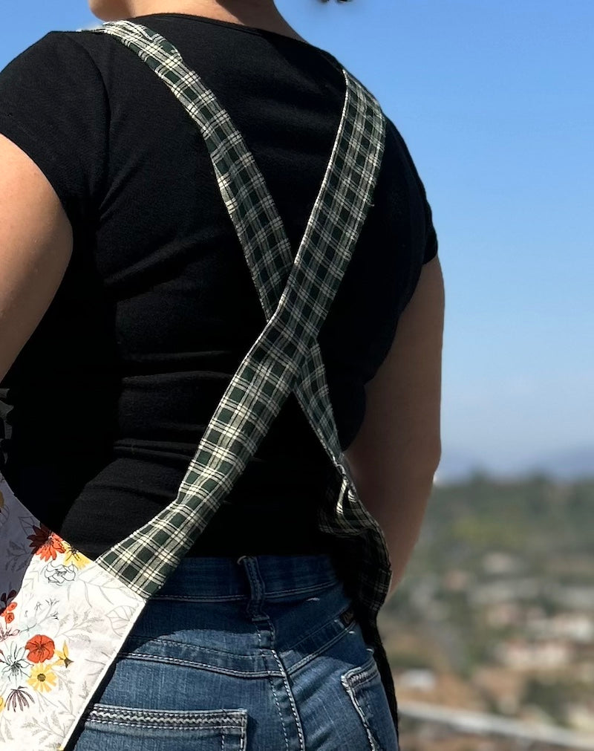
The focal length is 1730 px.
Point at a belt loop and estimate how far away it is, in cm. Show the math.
Location: (254, 587)
Edges: (249, 556), (259, 619)
Size in the image = sqrt((259 - 249)**2 + (619 - 556)**2) = 64 px
Physical size ~ 5.2 cm
Depth = focal length * physical size / size in the image = 1730 * 5.2 / 64 = 140.6 cm
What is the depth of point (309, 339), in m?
1.43
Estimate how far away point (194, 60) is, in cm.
142.0
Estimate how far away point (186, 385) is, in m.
1.38
